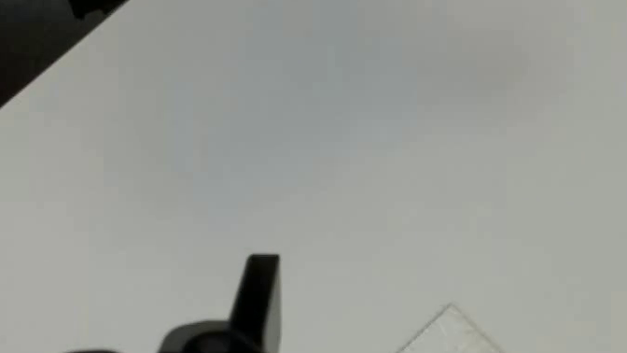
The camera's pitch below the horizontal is 83 degrees.
